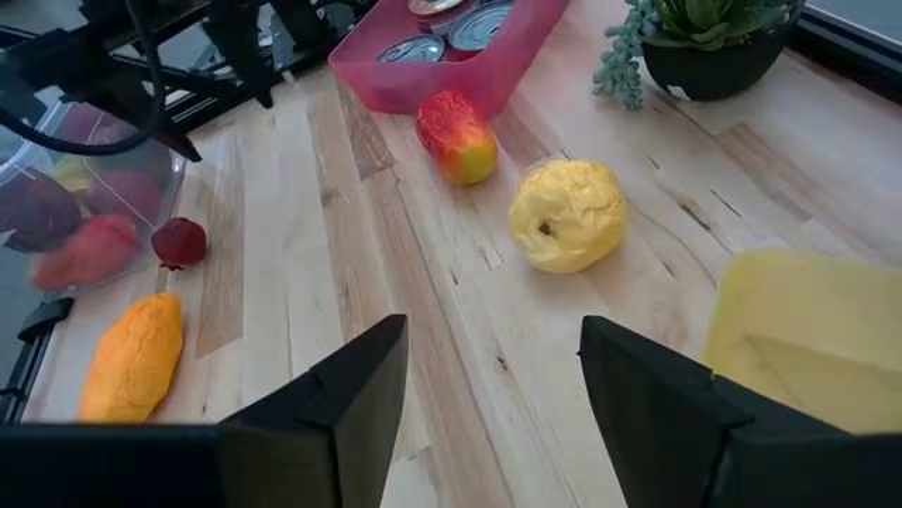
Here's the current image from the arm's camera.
1. Horizontally speaking, is the yellow fruit right of the tool tip? Format: JSON
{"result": true}
2. What is the distance between the camera and the yellow fruit? Answer in cm. Format: JSON
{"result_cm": 26.4}
